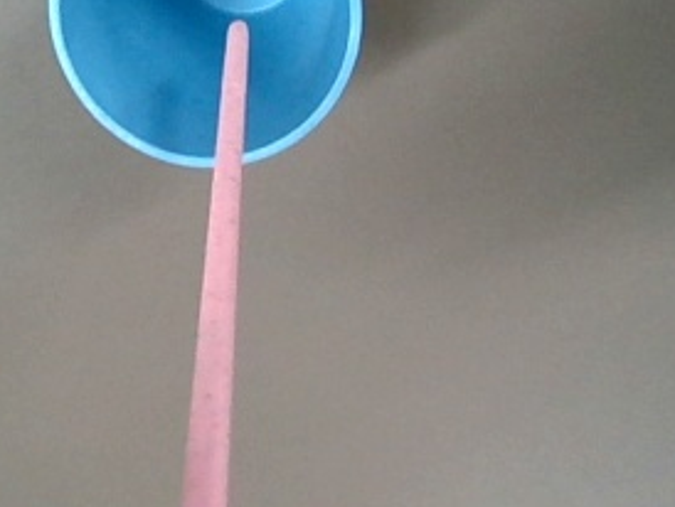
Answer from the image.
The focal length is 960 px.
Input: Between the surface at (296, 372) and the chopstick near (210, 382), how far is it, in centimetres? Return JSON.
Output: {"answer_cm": 25}
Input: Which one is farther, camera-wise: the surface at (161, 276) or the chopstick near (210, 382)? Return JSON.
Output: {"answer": "surface at (161, 276)"}
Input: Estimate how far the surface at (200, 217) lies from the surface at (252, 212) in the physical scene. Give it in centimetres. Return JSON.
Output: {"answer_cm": 2}
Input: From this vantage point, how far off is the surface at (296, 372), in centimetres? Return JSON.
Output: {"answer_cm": 42}
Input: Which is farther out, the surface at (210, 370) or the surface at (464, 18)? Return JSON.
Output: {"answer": "surface at (464, 18)"}
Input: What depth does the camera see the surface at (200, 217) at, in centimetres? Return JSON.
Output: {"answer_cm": 38}
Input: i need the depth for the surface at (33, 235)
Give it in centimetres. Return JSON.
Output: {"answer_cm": 39}
